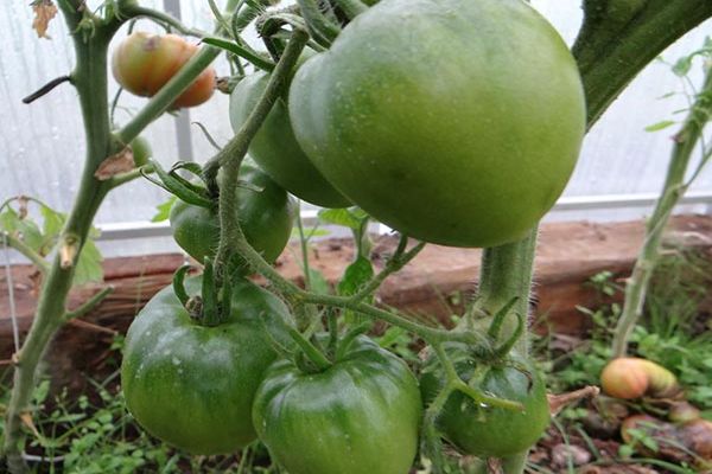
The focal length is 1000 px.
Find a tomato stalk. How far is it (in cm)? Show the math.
Position in the image: (240, 151)
Edges: (218, 283), (294, 30)
Size in the image = √((294 - 218)² + (283 - 30)²) = 264 px
Physical size ≈ 10.0 cm
Distance = focal length × physical size / size in the image = 1000 × 10.0 / 264 = 37.9 cm
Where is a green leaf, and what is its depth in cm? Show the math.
Position in the image: (343, 217)
Edges: (319, 215), (364, 218)
Size in the image = √((364 - 319)² + (218 - 215)²) = 45 px
Physical size ≈ 3.0 cm
Distance = focal length × physical size / size in the image = 1000 × 3.0 / 45 = 66.7 cm
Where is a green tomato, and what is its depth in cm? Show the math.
Position in the image: (199, 367)
Edges: (152, 434), (256, 287)
Size in the image = √((256 - 152)² + (434 - 287)²) = 180 px
Physical size ≈ 7.4 cm
Distance = focal length × physical size / size in the image = 1000 × 7.4 / 180 = 41.1 cm
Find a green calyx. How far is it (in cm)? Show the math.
Position in the image: (208, 296)
Edges: (178, 269), (228, 318)
Size in the image = √((228 - 178)² + (318 - 269)²) = 70 px
Physical size ≈ 2.8 cm
Distance = focal length × physical size / size in the image = 1000 × 2.8 / 70 = 40.0 cm
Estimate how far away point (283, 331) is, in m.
0.417
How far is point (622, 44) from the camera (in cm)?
37.3
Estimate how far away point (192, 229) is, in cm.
43.4
